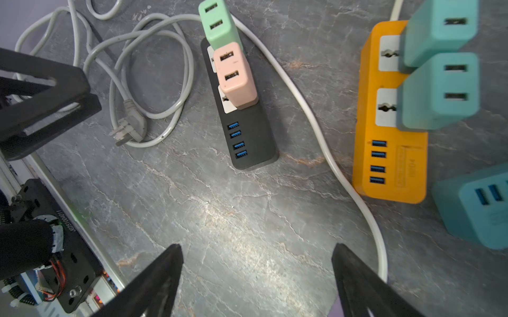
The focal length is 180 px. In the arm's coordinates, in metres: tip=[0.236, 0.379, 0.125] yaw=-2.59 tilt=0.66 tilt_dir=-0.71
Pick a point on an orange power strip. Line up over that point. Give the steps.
Orange power strip: at (393, 192)
Where the gripper would land: (277, 215)
Error right in the image ~ 0.104 m
Error up in the image ~ 0.026 m
Image right, in the arm's axes = (cos(yaw), sin(yaw)) = (cos(-2.59), sin(-2.59)) = (-0.852, -0.524)
Image up, in the arm's axes = (-sin(yaw), cos(yaw)) = (0.524, -0.852)
Move = error right * image right + error up * image up = 0.104 * (-0.852, -0.524) + 0.026 * (0.524, -0.852) = (-0.075, -0.077) m
Target = tip + move = (0.236, 0.379) + (-0.075, -0.077) = (0.161, 0.302) m
Distance to move = sqrt((-0.075)**2 + (-0.077)**2) = 0.107 m
Lined up before moving (within 0.02 m)? 0.107 >= 0.02, so no
